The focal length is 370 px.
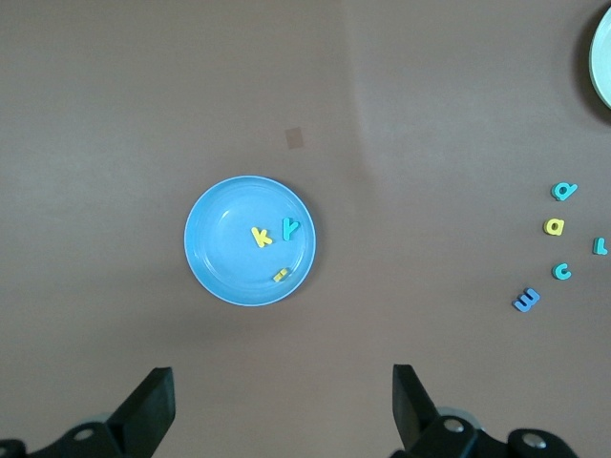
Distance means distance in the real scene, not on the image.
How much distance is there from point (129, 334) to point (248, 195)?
0.30m

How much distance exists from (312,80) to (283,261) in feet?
0.91

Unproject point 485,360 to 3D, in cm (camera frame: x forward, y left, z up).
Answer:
(58.8, -28.3, -20.4)

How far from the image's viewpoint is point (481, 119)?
549mm

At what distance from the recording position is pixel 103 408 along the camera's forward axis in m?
0.61

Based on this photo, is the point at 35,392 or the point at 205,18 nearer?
the point at 205,18

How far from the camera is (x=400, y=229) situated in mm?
570

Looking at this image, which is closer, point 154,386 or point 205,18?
point 154,386

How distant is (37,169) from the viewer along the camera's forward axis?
0.57m

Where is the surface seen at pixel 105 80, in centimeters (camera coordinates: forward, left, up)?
(55.5, 30.8, 23.1)

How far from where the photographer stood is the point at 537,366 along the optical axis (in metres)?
0.59

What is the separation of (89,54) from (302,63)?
32.1 cm

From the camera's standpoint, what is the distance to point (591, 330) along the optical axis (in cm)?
57.8

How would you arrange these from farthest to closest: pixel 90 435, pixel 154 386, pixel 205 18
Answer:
1. pixel 205 18
2. pixel 154 386
3. pixel 90 435

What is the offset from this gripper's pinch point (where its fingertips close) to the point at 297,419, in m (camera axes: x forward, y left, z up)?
(0.443, 0.008, -0.245)

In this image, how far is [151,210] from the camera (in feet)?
1.89

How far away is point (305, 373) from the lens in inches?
23.55

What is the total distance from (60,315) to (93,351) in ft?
0.26

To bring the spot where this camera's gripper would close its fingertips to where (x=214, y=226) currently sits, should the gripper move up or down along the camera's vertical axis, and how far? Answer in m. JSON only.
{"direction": "up", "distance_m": 0.072}

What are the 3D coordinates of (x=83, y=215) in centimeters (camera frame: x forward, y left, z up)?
(57.9, 35.5, 2.8)

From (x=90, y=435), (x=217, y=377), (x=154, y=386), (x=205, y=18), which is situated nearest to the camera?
(x=90, y=435)

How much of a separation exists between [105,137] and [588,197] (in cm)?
74.3

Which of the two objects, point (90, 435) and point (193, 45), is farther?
point (193, 45)

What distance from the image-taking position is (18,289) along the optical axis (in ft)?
1.95

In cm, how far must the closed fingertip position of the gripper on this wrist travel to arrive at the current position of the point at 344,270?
42.0

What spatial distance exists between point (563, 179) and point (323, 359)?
0.46m

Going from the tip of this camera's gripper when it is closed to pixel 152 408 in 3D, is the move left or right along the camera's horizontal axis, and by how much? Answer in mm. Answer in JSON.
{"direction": "left", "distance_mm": 45}
